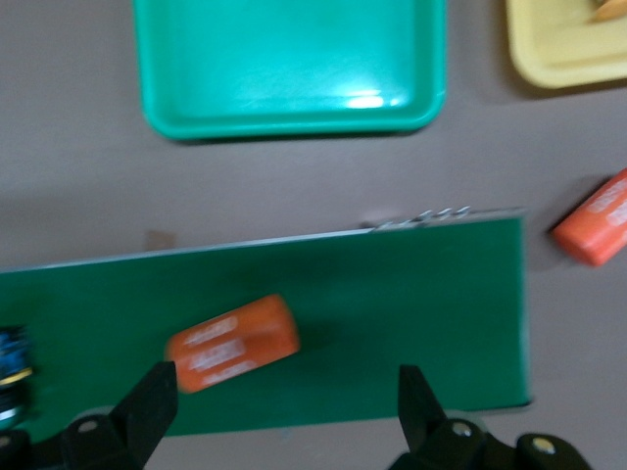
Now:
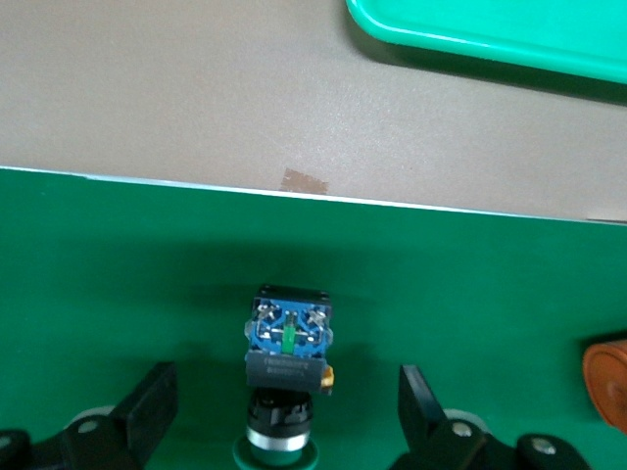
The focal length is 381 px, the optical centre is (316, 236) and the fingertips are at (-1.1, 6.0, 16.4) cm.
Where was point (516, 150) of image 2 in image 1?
[302, 184]
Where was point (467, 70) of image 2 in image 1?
[254, 139]
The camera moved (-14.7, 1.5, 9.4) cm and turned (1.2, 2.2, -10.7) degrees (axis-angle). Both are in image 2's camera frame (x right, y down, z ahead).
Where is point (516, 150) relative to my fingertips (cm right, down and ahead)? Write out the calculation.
In image 1: (302, 184)
Lens distortion: small
Without the rotation = (302, 184) rotated by (-1.2, -2.2, 10.7) degrees = (297, 189)
Shift in x = 297 − 516 = -219 px
Pixels from centre = 297 − 316 = -19 px
Depth = (focal length × move right − pixels from centre × move ahead) / shift = (381 × (-14.7) − (-19) × 9.4) / (-219) = (-5600.7 − (-178.6)) / (-219) = -5422.1 / (-219) = 24.8 cm
Right of the camera ≈ 13.3 cm
Down from the camera ≈ -5.7 cm
Offset = (right, down, depth) − fingertips = (13.3, -5.7, 24.8) − (-1.1, 6.0, 16.4) = (14.4, -11.7, 8.4) cm
Between the fingers? no
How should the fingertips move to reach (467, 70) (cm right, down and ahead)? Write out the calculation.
In image 1: (254, 139)
Lens distortion: small
Without the rotation = (254, 139) rotated by (-1.2, -2.2, 10.7) degrees = (258, 136)
Shift in x = 258 − 467 = -209 px
Pixels from centre = 258 − 316 = -58 px
Depth = (focal length × move right − pixels from centre × move ahead) / shift = (381 × (-14.7) − (-58) × 9.4) / (-209) = (-5600.7 − (-545.2)) / (-209) = -5055.5 / (-209) = 24.2 cm
Right of the camera ≈ 9.8 cm
Down from the camera ≈ -10.7 cm
Offset = (right, down, depth) − fingertips = (9.8, -10.7, 24.2) − (-1.1, 6.0, 16.4) = (10.9, -16.7, 7.8) cm
Between the fingers? no
